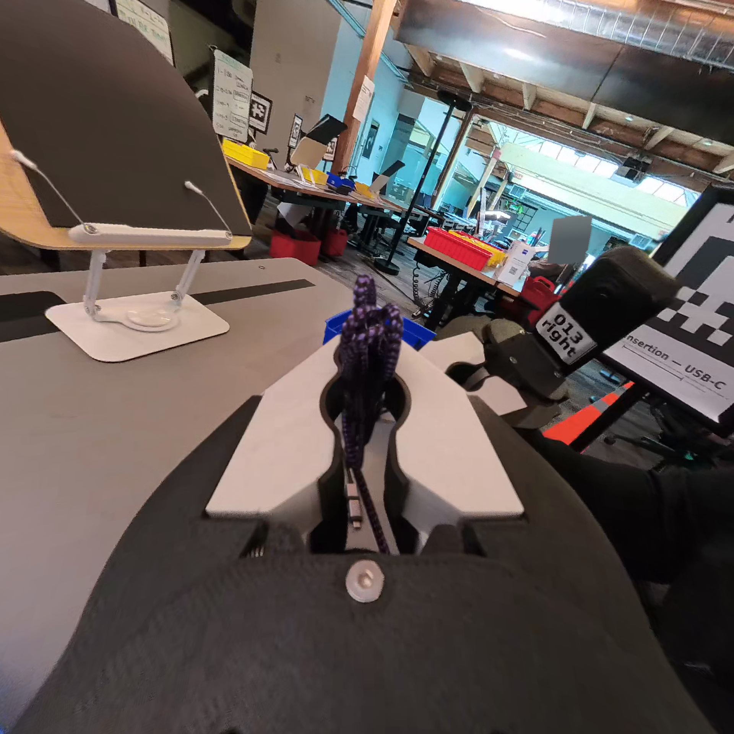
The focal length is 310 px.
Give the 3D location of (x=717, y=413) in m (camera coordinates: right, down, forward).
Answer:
(0.529, 0.070, 0.464)

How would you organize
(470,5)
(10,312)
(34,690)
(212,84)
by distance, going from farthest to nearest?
(470,5)
(212,84)
(10,312)
(34,690)

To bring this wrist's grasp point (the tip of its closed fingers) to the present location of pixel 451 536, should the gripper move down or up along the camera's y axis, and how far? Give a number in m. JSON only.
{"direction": "down", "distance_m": 0.047}

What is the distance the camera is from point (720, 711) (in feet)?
0.710

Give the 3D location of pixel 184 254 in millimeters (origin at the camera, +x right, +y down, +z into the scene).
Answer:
(-1455, -899, 2449)

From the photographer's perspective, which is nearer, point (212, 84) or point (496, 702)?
point (496, 702)

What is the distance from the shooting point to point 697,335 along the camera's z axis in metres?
0.488

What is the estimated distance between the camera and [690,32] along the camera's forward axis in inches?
94.51

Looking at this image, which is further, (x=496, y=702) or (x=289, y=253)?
(x=289, y=253)

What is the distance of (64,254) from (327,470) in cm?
261.6

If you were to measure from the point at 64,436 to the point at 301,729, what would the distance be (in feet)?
1.467

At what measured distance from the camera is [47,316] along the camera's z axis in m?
0.464

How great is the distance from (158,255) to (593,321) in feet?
9.084

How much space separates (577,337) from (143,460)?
0.440 meters

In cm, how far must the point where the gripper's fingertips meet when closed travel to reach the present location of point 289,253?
308.2

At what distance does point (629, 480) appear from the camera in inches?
13.91

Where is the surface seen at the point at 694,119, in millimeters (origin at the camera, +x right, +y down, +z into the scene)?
(3097, -2345, 2912)

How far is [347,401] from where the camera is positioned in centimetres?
10.8

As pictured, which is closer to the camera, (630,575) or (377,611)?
(377,611)

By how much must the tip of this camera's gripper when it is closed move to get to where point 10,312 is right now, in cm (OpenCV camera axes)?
(-52.2, -6.5, 29.9)

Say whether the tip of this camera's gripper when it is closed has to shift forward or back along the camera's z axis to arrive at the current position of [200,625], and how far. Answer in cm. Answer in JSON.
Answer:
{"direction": "back", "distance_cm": 10.7}

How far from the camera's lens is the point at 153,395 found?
422 millimetres

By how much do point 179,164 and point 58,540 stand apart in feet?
1.705

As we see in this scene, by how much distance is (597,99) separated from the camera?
317.9 centimetres

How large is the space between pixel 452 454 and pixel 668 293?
0.180 meters

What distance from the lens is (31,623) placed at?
0.743 ft

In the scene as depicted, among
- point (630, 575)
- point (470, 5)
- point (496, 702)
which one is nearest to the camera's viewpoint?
point (496, 702)
